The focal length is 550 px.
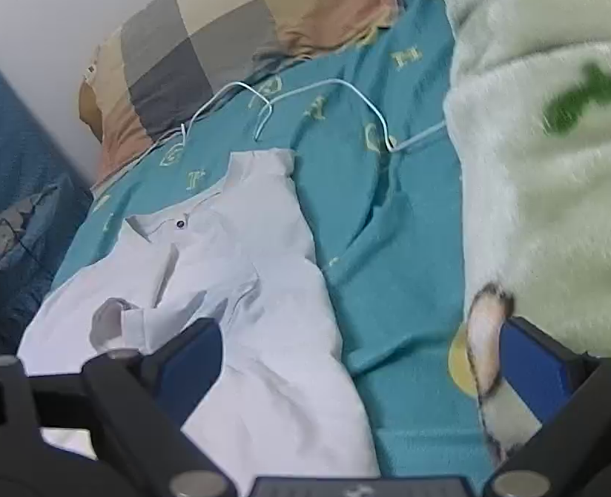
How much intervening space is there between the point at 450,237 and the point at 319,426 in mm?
189

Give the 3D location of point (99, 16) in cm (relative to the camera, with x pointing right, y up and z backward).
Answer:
(-54.0, 57.5, -125.4)

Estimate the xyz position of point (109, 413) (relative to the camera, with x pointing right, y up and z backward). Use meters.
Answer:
(-0.030, -0.025, -0.077)

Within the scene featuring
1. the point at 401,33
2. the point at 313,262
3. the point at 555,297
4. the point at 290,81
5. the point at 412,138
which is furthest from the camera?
the point at 290,81

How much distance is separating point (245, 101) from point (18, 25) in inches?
31.49

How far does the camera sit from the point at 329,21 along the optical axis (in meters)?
0.96

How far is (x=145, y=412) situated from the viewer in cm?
7.8

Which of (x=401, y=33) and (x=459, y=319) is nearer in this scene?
(x=459, y=319)

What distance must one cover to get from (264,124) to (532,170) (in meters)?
0.63

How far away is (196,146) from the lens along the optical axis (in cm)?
91.2

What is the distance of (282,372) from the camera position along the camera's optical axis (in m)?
0.39

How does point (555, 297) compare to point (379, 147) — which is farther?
point (379, 147)

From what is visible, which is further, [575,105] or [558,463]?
[575,105]

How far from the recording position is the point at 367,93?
2.314 ft

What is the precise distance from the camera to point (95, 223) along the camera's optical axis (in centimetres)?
93.0

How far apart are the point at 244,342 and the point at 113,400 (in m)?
0.37

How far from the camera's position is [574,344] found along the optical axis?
156 mm

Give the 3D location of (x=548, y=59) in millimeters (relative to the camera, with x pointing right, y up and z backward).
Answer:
(115, 89, -234)

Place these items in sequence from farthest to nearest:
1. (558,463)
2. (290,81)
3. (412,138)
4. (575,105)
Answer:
(290,81), (412,138), (575,105), (558,463)

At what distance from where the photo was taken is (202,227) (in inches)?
24.38

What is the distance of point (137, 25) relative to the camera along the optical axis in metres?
1.13

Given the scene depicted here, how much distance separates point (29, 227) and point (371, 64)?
87.7 centimetres

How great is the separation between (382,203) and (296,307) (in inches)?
5.93
